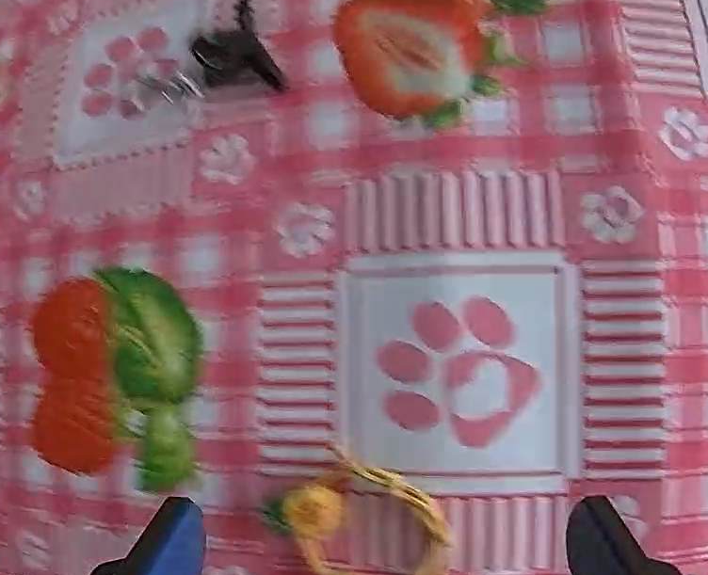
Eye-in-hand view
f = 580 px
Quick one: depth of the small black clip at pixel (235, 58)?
roughly 0.193 m
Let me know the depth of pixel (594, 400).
roughly 0.161 m
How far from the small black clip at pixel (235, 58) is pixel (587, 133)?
roughly 0.122 m
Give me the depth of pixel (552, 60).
roughly 0.178 m
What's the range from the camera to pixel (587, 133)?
roughly 0.172 m
